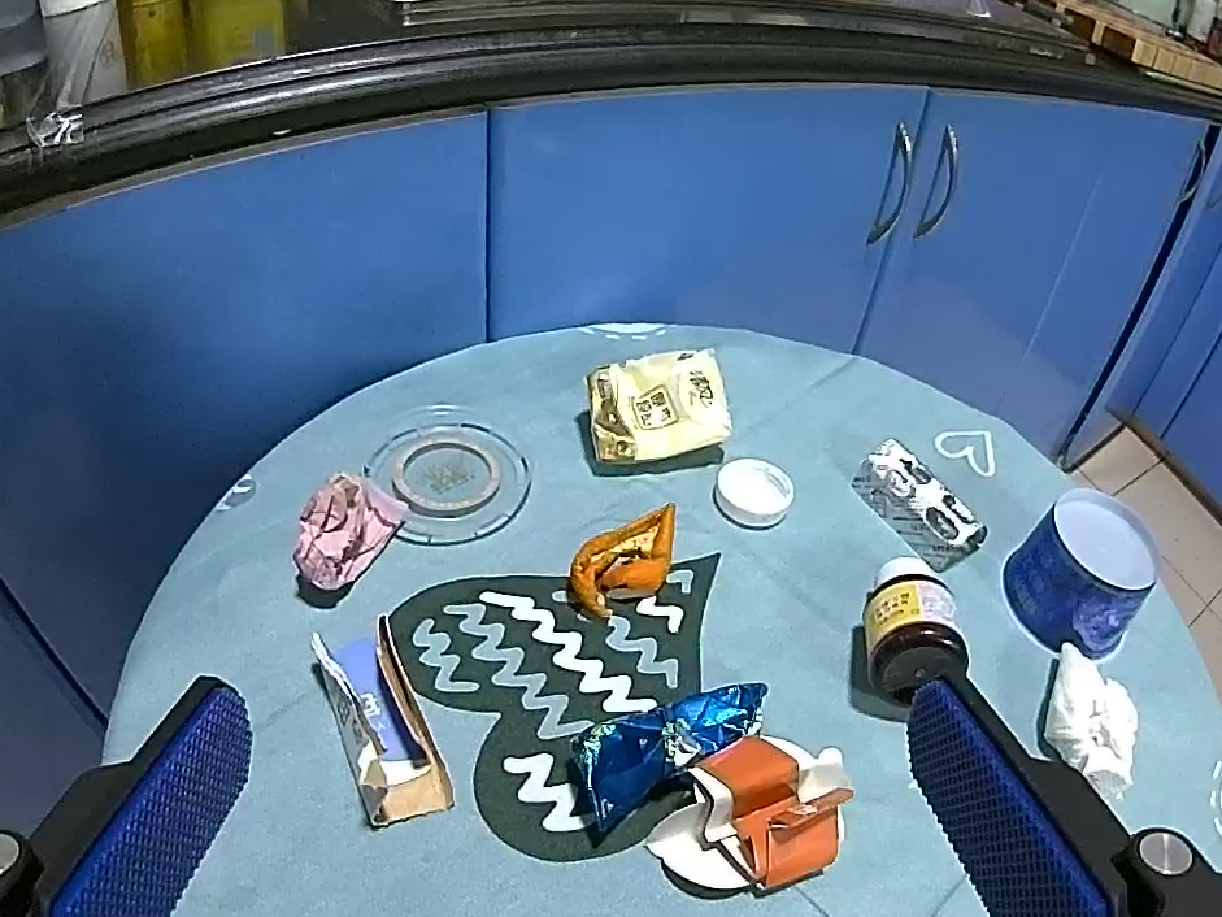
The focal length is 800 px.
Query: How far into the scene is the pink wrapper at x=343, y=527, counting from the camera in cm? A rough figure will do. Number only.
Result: 35
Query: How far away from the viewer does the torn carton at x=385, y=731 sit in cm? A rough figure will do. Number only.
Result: 30
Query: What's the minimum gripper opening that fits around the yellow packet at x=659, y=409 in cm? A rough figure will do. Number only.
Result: 7
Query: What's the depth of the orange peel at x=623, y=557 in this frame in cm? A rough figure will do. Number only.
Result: 37
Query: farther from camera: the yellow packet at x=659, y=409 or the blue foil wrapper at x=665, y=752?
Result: yellow packet
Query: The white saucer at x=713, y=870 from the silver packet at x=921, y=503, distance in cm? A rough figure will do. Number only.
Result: 22
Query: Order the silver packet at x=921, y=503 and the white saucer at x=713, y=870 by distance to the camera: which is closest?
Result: white saucer
